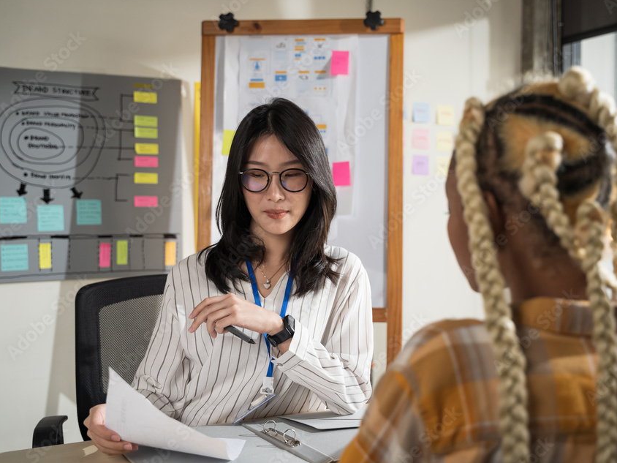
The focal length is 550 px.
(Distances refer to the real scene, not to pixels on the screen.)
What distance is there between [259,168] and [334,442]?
2.46 ft

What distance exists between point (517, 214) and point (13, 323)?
8.18ft

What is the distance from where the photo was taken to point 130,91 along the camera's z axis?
8.64ft

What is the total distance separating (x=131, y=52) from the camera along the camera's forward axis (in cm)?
264

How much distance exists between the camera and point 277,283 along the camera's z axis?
61.1 inches

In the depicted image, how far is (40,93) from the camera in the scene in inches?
99.1

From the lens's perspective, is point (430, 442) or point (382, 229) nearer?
point (430, 442)

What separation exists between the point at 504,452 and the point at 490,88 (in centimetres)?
284

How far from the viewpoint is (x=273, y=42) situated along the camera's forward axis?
243 centimetres

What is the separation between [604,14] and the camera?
8.62 ft

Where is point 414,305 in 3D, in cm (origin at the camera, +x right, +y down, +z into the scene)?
(59, 41, 304)

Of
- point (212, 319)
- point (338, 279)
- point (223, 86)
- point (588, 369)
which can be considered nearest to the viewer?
point (588, 369)

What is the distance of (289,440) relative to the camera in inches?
44.1

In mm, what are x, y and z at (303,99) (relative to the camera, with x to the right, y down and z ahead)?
(-24, -584, 2449)

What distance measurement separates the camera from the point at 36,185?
8.27ft

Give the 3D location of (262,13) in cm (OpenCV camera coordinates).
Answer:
(-23, -110, 279)

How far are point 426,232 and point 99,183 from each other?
5.58ft

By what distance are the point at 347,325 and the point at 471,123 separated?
96 cm

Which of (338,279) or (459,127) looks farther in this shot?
(338,279)

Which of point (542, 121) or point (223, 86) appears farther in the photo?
point (223, 86)

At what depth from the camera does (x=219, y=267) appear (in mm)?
1549

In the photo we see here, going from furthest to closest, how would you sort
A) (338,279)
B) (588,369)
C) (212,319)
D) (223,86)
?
1. (223,86)
2. (338,279)
3. (212,319)
4. (588,369)

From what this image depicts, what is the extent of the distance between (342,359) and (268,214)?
44cm
